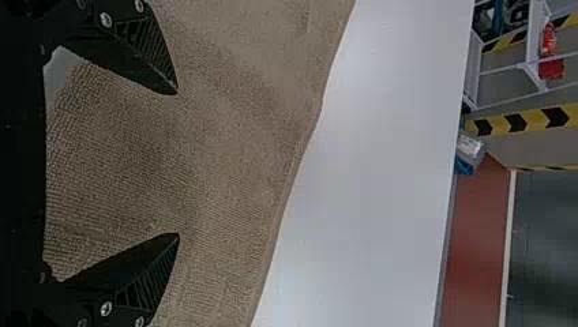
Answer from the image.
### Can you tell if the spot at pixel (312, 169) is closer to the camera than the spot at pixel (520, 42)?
Yep.

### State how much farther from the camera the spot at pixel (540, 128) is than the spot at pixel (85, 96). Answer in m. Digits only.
1.58

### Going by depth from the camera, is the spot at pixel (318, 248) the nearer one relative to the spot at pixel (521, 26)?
Yep.

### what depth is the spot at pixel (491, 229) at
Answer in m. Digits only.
2.26

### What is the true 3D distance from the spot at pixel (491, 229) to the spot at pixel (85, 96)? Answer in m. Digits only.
2.72

